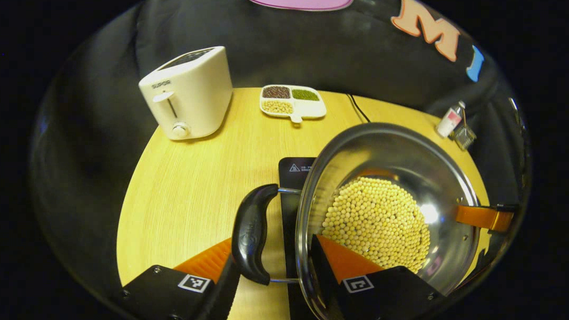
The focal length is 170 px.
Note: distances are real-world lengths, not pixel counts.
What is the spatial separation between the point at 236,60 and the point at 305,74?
177 mm

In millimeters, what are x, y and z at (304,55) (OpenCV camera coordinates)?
(50, -289, 332)

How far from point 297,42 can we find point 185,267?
456 millimetres

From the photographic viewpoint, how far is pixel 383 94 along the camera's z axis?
0.43 meters

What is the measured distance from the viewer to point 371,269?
2.70 inches

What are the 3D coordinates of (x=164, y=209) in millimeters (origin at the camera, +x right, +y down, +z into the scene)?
(-169, 76, 183)

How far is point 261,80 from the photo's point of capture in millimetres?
389

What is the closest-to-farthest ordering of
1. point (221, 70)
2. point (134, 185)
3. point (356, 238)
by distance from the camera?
point (356, 238) < point (134, 185) < point (221, 70)

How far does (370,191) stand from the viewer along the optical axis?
0.17 meters

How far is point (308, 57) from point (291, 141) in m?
0.26

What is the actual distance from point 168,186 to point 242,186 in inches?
4.60

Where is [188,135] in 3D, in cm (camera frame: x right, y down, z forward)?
(-16.1, -4.9, 24.8)

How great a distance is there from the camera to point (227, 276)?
6.8cm

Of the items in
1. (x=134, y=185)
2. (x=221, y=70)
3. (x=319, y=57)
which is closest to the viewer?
(x=134, y=185)

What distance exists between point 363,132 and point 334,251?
0.11m

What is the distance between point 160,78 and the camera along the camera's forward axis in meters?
0.15

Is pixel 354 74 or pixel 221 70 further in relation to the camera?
pixel 354 74

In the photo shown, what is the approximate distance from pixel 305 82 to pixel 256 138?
257mm

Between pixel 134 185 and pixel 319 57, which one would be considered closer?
pixel 134 185

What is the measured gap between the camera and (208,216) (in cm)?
18.7

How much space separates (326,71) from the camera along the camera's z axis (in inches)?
14.90

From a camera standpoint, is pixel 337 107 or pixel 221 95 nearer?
pixel 221 95

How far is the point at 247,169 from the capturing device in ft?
0.77
